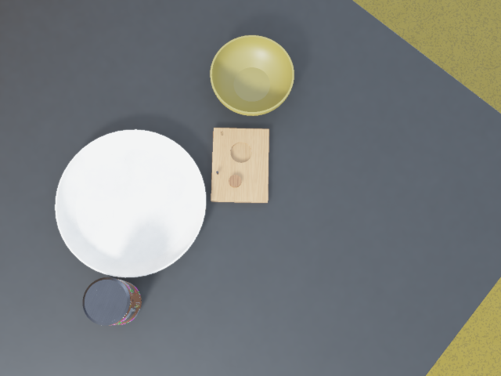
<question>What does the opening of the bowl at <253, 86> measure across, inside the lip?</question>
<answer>145 mm</answer>
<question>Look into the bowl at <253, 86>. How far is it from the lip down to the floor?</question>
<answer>48 mm</answer>
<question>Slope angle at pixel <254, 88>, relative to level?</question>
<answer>0°</answer>
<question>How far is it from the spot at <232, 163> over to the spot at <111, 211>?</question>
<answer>233 mm</answer>
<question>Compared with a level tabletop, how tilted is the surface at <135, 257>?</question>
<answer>0°</answer>
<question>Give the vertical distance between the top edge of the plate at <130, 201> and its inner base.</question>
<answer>29 mm</answer>
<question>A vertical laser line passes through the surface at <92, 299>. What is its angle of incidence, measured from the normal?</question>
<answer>0°</answer>
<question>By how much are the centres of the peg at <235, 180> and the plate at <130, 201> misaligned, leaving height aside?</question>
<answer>185 mm</answer>
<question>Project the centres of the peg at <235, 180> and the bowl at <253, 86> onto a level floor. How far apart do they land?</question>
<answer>192 mm</answer>
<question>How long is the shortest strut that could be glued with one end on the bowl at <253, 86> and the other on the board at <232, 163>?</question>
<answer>26 mm</answer>
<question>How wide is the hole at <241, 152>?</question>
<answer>39 mm</answer>
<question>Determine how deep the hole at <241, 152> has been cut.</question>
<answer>7 mm</answer>
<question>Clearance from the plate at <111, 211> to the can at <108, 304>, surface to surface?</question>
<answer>5 mm</answer>
